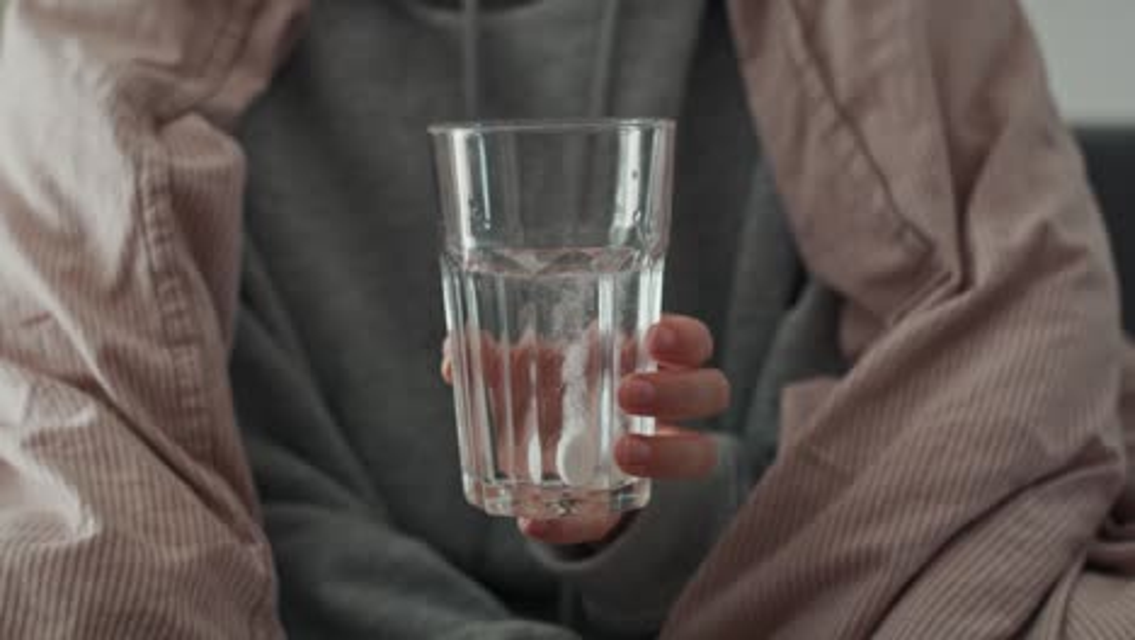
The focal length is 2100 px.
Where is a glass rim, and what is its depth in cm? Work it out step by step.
Pixel: (546, 124)
Endpoints: (428, 127), (672, 124)
Size in pixels = sqrt((672 - 428)^2 + (127 - 124)^2) = 244 px
True size: about 8.4 cm
Depth = focal length * true size / size in pixels = 2100 * 8.4 / 244 = 72.3 cm
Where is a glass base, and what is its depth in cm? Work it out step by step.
Pixel: (554, 498)
Endpoints: (466, 498), (648, 500)
Size in pixels = sqrt((648 - 466)^2 + (500 - 498)^2) = 182 px
True size: about 6.6 cm
Depth = focal length * true size / size in pixels = 2100 * 6.6 / 182 = 76.2 cm
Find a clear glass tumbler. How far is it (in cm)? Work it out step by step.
Pixel: (551, 304)
Endpoints: (542, 517), (556, 124)
Size in pixels = sqrt((556 - 542)^2 + (517 - 124)^2) = 393 px
True size: about 14.2 cm
Depth = focal length * true size / size in pixels = 2100 * 14.2 / 393 = 75.9 cm
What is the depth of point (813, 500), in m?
0.868
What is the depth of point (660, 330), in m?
0.765
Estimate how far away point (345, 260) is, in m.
1.001
